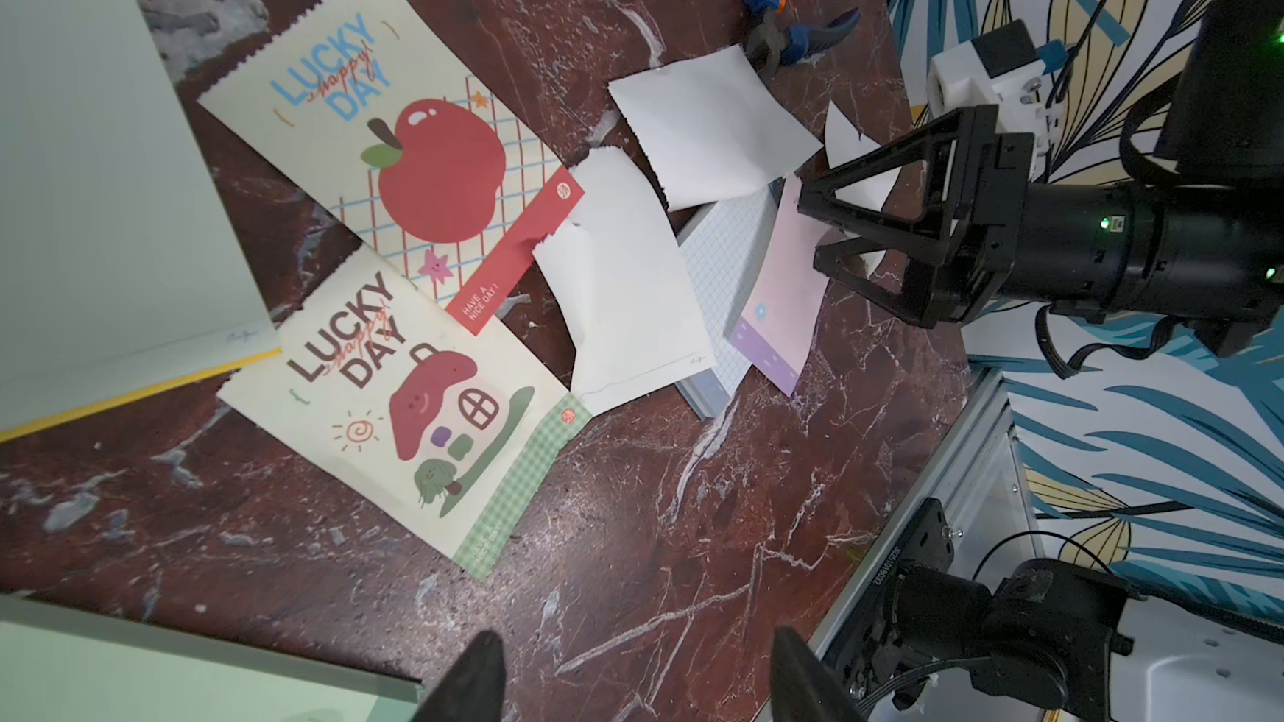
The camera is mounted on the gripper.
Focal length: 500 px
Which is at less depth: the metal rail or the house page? The house page
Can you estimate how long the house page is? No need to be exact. 12 cm
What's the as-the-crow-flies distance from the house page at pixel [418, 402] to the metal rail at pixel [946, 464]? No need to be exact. 52 cm
